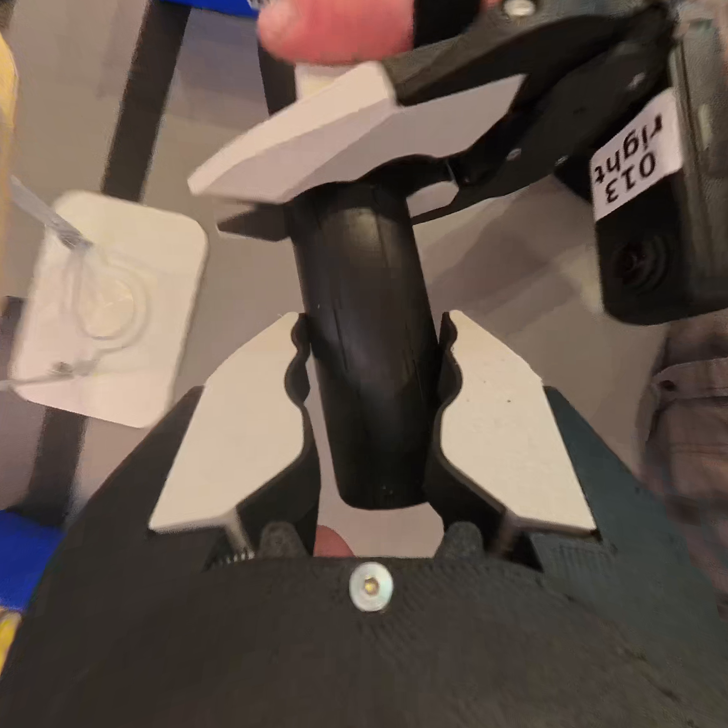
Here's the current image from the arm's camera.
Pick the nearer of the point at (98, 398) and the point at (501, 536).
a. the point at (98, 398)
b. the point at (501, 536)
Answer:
b. the point at (501, 536)
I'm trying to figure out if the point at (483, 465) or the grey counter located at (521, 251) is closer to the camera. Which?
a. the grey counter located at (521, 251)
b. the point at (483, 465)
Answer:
b. the point at (483, 465)
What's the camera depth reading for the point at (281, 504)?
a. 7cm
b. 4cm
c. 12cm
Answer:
a. 7cm
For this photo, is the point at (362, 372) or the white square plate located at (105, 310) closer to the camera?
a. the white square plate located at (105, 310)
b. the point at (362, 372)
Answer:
b. the point at (362, 372)
